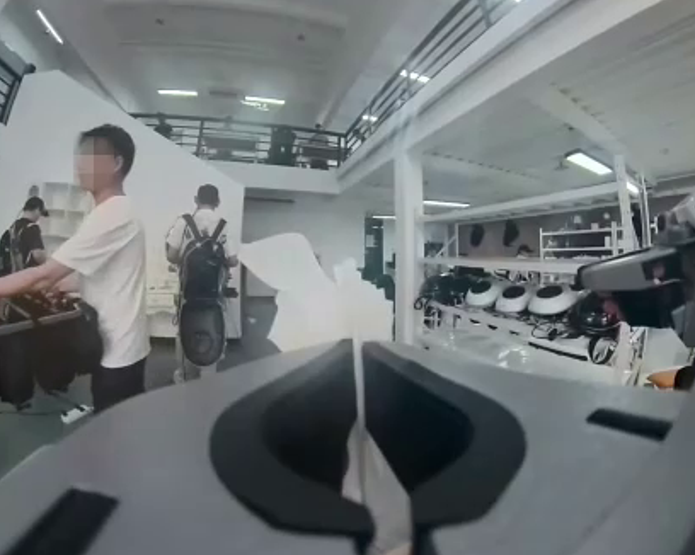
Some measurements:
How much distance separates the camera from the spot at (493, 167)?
3.6 meters
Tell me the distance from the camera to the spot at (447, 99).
1.8 meters
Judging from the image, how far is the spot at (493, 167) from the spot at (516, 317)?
3.1 meters
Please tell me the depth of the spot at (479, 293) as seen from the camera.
2.0 meters
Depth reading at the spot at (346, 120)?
6.4 meters
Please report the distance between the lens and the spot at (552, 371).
1.6 meters
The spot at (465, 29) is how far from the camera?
1.8 meters
